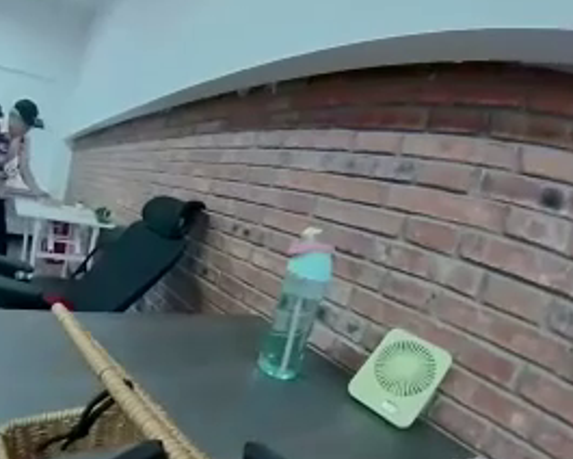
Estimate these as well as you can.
Query: The box at (22, 442) and the point at (65, 161): distance? In inches, please. Answer in a sentence.
Result: The actual distance between the box at (22, 442) and the point at (65, 161) is close to 177.0 inches.
Query: The point at (491, 143) vs the box at (22, 442), which is nearer the lens? Answer in a sentence.
Result: Between the point at (491, 143) and the box at (22, 442), the one more in the foreground is the box at (22, 442).
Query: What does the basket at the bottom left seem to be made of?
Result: Woven wicker
Query: Between the point at (414, 130) and the point at (65, 161), which is further from where the shot was taken? Answer in a sentence.
Result: Of the point at (65, 161) and the point at (414, 130), the one sitting further away is the point at (65, 161).
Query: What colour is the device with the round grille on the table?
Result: The device with the round grille is light green.
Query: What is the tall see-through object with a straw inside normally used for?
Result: Holding water or other drinks
